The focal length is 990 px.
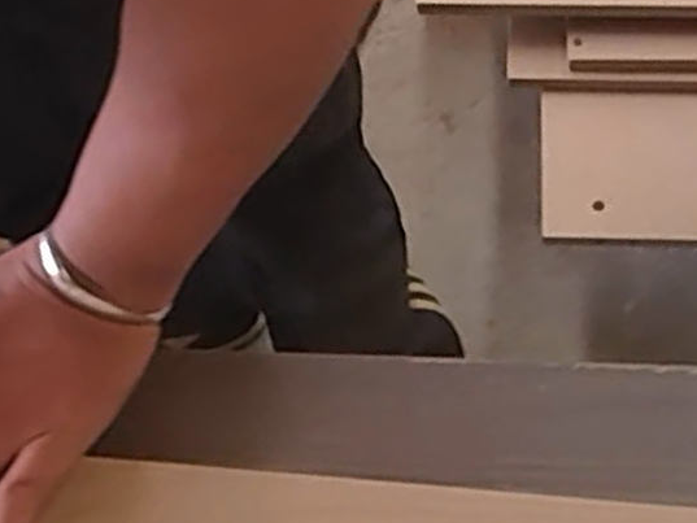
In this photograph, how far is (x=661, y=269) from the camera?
3.738 feet

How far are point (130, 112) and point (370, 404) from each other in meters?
0.164

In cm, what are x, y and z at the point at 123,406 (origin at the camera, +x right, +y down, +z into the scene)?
(-9.7, 6.3, 43.9)

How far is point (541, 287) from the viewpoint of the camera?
3.720ft

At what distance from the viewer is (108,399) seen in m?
0.437

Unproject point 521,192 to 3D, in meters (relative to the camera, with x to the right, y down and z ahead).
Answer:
(0.210, -0.084, 1.186)

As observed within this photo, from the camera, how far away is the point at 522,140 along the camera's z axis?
1.206 metres

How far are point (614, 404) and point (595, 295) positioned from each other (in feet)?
2.389

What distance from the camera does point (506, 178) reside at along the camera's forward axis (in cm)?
119.8

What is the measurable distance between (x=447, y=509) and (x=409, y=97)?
924mm

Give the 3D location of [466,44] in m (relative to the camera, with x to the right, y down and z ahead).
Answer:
(0.152, -0.278, 1.258)

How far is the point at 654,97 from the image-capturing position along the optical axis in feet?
3.077

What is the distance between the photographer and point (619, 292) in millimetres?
1127

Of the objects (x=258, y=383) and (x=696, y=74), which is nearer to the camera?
(x=258, y=383)

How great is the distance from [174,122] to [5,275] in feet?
0.422

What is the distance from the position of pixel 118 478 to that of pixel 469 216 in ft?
2.700

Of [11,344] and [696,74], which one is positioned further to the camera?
[696,74]

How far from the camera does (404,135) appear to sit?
124.9 cm

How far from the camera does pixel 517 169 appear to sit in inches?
47.06

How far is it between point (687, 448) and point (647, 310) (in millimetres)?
732
